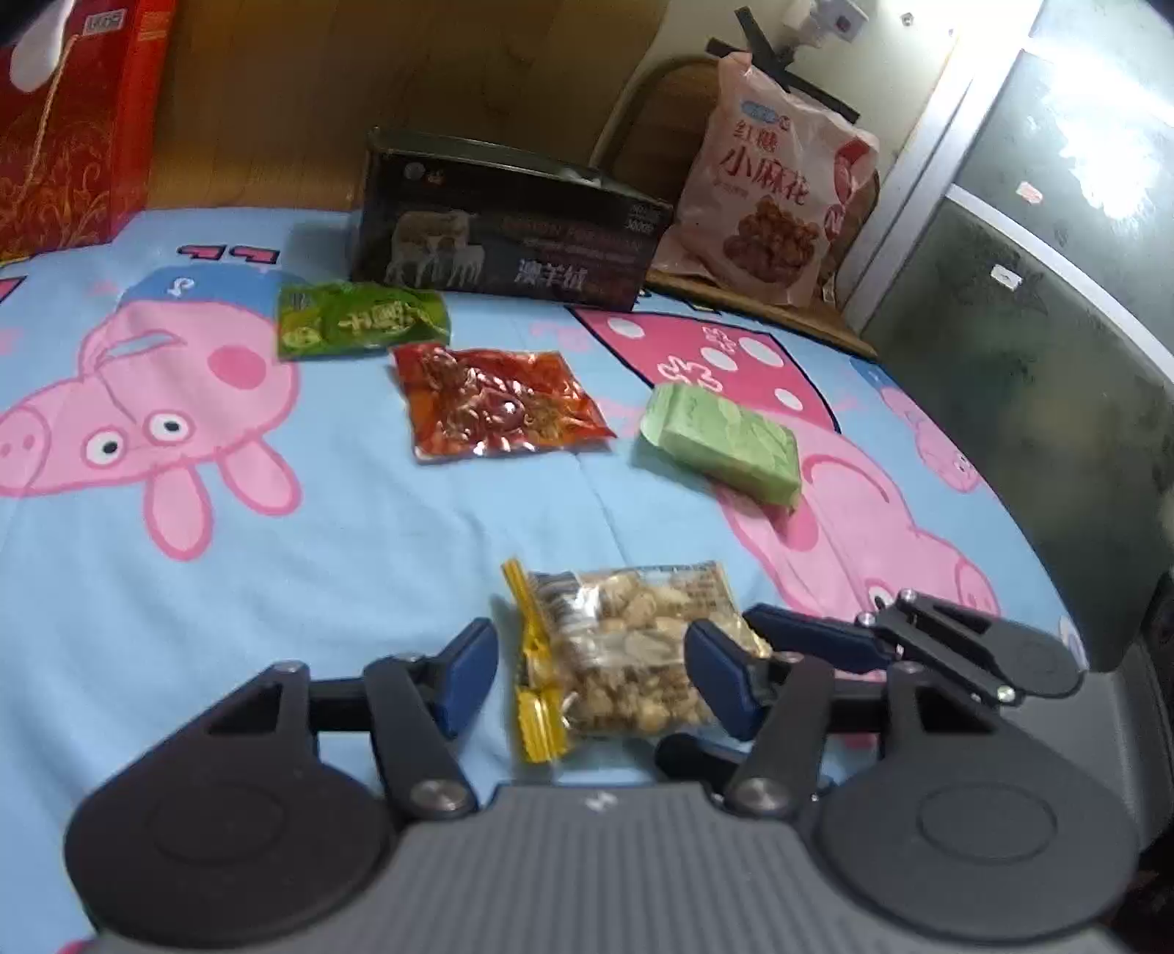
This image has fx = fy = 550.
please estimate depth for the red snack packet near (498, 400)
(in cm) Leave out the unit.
22.6

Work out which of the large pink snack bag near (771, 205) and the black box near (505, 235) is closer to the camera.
black box

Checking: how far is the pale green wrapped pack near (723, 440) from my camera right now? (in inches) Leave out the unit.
9.9

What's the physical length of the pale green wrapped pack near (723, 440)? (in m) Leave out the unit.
0.082

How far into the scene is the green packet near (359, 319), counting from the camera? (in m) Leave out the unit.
0.235

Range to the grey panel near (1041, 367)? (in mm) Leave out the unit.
447

